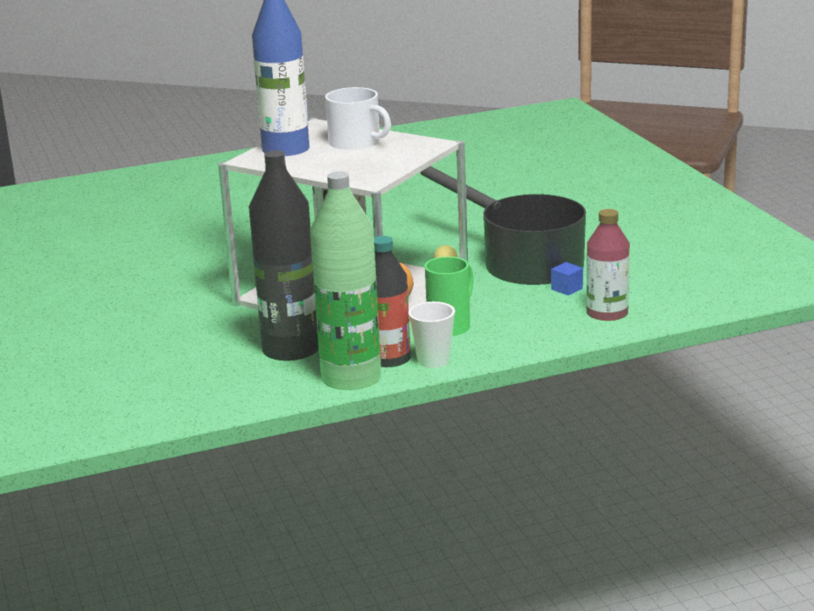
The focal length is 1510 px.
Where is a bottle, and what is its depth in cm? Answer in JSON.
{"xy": [345, 289], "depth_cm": 209.8}
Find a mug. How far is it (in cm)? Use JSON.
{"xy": [451, 288], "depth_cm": 227.5}
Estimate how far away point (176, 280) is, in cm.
254.6
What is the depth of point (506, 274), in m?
2.477
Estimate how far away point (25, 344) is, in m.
2.346
